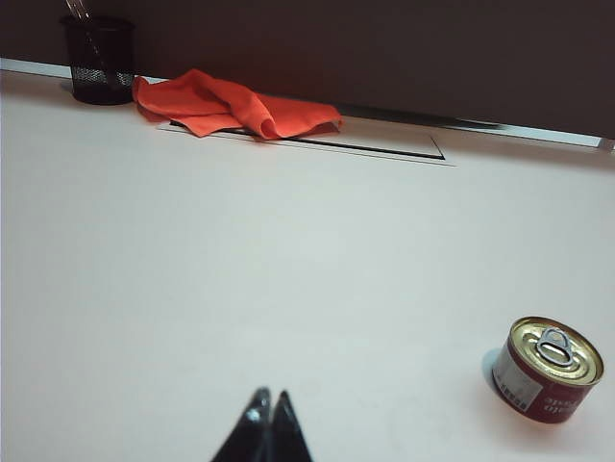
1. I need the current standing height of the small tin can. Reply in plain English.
I'd say 39mm.
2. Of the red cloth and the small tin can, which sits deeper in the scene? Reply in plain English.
My answer is the red cloth.
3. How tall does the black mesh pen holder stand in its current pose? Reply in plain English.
I'd say 95mm.
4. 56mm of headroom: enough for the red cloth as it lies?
Yes
